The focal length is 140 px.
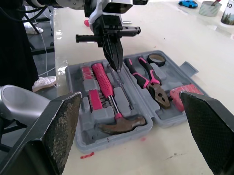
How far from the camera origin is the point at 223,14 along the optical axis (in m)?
0.55

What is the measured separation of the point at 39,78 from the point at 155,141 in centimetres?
106.9

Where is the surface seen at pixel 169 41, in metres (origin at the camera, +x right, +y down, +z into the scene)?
(0.158, -0.138, 0.435)

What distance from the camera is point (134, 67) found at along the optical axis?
0.32 m

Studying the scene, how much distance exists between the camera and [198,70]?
0.34m

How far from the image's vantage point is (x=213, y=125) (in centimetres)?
6.7

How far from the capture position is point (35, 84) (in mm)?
1029

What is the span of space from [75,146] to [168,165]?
136 millimetres

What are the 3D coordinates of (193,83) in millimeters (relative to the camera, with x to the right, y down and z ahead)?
(150, -7, 280)

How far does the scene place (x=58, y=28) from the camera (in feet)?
1.68

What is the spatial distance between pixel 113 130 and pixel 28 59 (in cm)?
93.5

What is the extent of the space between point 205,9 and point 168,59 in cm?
46.9

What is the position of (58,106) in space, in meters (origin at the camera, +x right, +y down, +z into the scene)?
(-0.028, 0.010, 0.068)

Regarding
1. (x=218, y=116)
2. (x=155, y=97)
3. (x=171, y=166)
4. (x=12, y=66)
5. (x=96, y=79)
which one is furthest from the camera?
(x=12, y=66)

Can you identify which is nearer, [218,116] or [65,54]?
[218,116]

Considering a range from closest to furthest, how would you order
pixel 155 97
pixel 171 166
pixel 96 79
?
1. pixel 171 166
2. pixel 155 97
3. pixel 96 79

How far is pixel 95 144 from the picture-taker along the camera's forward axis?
0.20 metres

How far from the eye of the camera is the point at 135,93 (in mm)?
261

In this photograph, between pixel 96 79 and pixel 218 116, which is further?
pixel 96 79

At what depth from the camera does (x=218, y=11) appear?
24.27 inches

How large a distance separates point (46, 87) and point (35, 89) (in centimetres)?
7.2

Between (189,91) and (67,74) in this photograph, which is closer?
(189,91)

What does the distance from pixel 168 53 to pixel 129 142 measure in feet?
0.88
